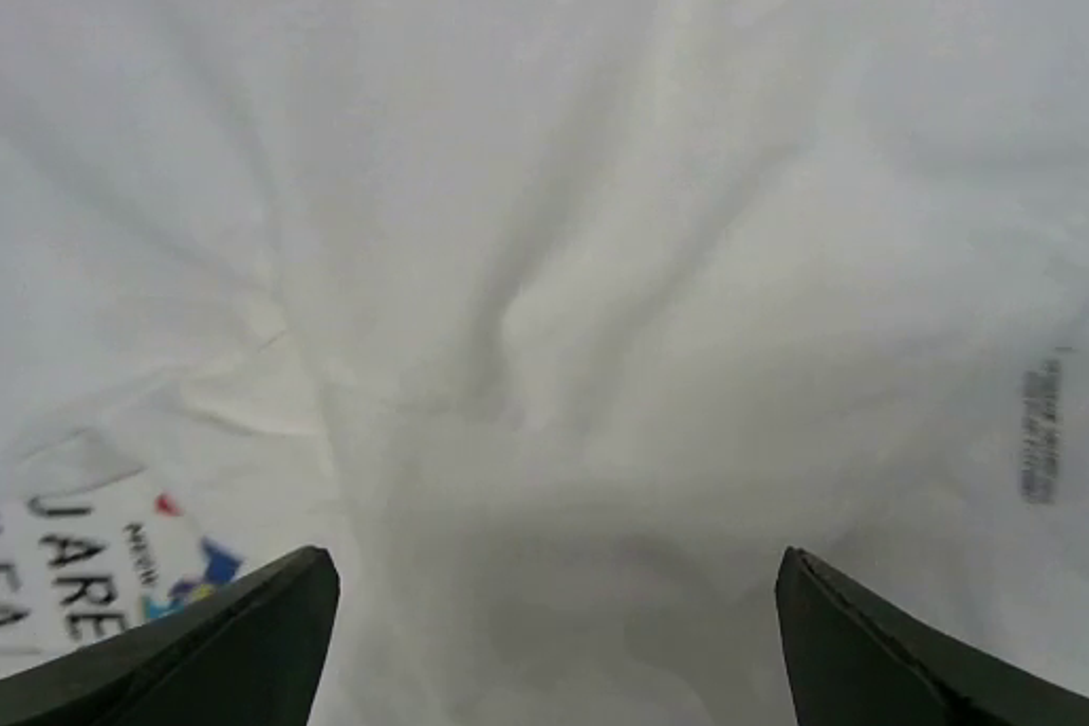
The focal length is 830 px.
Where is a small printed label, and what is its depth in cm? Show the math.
Pixel: (1039, 411)
Edge pixels: (1038, 502), (1043, 361)
Size in the image = √((1043 - 1038)² + (502 - 361)²) = 141 px
Actual size ≈ 3.6 cm
Depth = focal length × actual size / size in the image = 830 × 3.6 / 141 = 21.2 cm
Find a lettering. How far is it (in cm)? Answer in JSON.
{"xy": [62, 561], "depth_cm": 26.4}
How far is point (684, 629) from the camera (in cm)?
23.6
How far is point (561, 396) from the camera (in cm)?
22.2
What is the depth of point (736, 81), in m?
0.194
